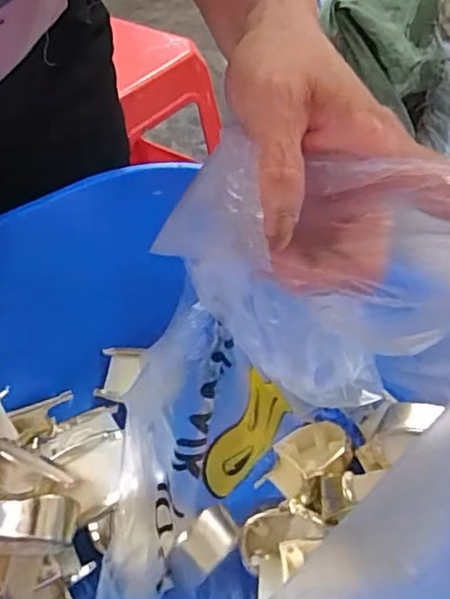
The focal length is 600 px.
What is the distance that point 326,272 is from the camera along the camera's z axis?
0.675 feet

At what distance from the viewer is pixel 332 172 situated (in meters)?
0.202

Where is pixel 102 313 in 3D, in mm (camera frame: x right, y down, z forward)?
(-109, 11, 540)

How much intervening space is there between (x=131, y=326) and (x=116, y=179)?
0.134 m

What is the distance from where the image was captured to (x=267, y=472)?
17.34 inches

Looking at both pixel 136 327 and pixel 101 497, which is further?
pixel 136 327

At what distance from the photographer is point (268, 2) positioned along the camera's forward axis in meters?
0.234

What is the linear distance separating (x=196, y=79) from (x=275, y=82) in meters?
0.877

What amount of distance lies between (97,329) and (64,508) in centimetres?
19.3

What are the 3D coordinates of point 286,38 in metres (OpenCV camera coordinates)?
(0.023, -0.097, 0.211)

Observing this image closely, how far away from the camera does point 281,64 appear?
0.199m

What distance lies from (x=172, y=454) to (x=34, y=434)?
0.558 feet

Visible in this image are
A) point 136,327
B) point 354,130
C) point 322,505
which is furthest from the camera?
point 136,327

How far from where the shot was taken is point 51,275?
20.51 inches

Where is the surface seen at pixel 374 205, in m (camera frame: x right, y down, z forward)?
(0.050, -0.032, 0.194)

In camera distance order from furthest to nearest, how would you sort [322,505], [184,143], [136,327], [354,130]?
[184,143]
[136,327]
[322,505]
[354,130]

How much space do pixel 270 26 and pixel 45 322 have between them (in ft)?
1.199

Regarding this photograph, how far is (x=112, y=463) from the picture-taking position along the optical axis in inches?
16.38

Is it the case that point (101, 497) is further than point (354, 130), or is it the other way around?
point (101, 497)

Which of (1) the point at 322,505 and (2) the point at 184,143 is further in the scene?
(2) the point at 184,143

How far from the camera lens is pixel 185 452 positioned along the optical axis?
0.340 m

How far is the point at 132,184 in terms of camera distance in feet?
1.753

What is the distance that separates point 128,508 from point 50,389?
0.671ft
